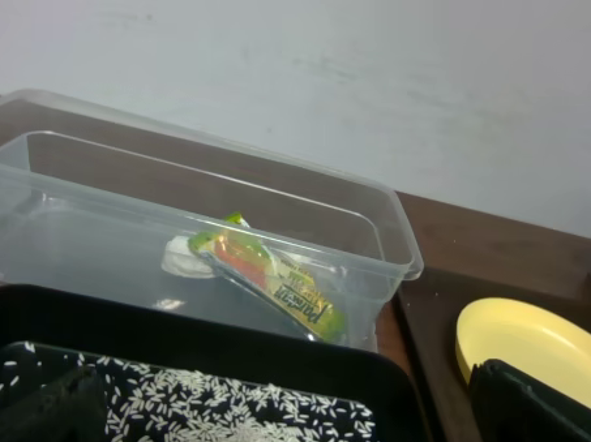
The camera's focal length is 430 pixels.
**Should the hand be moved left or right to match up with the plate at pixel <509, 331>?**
right

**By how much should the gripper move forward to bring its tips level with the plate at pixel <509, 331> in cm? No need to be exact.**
25

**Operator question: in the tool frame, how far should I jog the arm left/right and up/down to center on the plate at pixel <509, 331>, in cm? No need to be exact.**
right by 22 / down by 19

